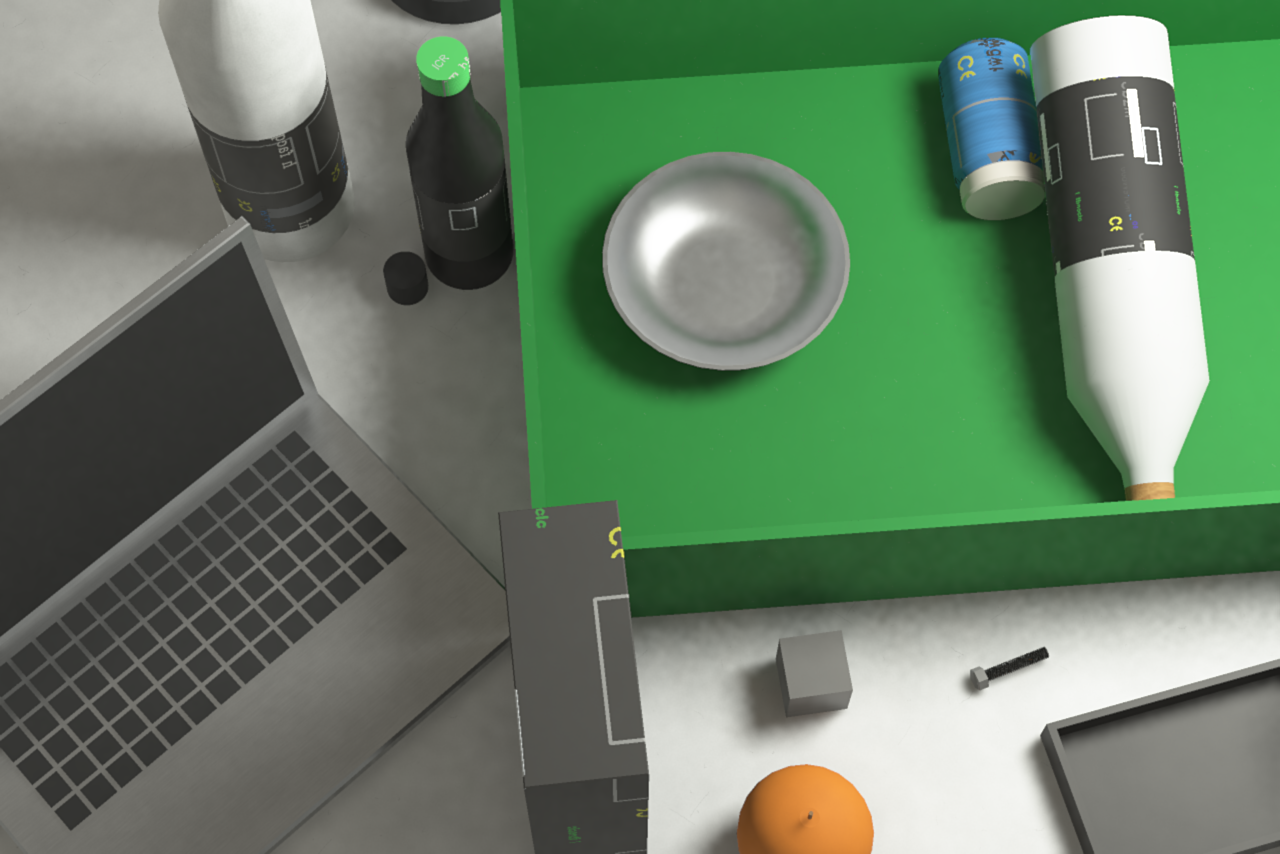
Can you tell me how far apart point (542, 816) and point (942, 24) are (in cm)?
64.1

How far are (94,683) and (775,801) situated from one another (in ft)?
1.39

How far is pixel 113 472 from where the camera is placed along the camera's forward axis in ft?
4.37

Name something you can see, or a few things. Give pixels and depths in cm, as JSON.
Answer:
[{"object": "bottle", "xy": [458, 173], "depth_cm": 135.0}, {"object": "cube", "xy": [813, 673], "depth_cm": 133.4}]

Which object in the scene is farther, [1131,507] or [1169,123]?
[1169,123]

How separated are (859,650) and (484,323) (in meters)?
0.33

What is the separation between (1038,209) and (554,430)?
1.196 feet

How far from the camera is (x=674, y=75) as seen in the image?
5.066 feet

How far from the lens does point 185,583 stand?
138.3 centimetres

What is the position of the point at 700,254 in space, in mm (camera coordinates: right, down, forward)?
(40, -115, 1486)

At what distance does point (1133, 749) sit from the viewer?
4.433ft

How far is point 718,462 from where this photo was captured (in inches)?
56.22

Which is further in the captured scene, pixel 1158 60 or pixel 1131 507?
pixel 1158 60

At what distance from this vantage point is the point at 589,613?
115.8 centimetres

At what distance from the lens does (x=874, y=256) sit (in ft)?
4.89

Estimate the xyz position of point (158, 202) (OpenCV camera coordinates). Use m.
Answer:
(-0.327, -0.153, 1.509)

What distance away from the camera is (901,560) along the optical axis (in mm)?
1331

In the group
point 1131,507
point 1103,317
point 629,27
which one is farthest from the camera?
point 629,27
